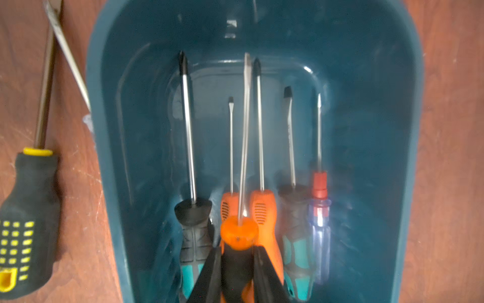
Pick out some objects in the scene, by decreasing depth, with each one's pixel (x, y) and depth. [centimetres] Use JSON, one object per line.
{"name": "metal screwdriver", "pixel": [318, 213], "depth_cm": 14.1}
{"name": "metal screwdriver", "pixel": [295, 235], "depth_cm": 13.7}
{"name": "orange screwdriver", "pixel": [263, 207], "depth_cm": 12.8}
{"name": "orange screwdriver", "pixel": [229, 203], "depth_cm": 12.6}
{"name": "metal screwdriver", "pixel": [192, 213], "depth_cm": 12.1}
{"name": "metal screwdriver", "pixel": [53, 19], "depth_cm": 11.4}
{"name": "blue plastic bin", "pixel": [364, 57], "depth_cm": 10.2}

